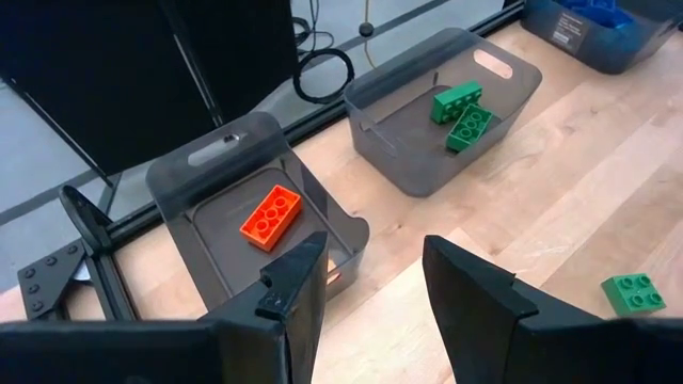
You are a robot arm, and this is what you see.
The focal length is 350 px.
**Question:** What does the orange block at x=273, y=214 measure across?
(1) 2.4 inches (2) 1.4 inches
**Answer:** 2

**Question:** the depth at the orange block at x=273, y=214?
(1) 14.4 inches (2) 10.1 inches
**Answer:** 1

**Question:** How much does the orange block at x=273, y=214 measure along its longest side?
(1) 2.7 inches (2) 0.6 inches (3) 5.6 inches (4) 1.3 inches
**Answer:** 1

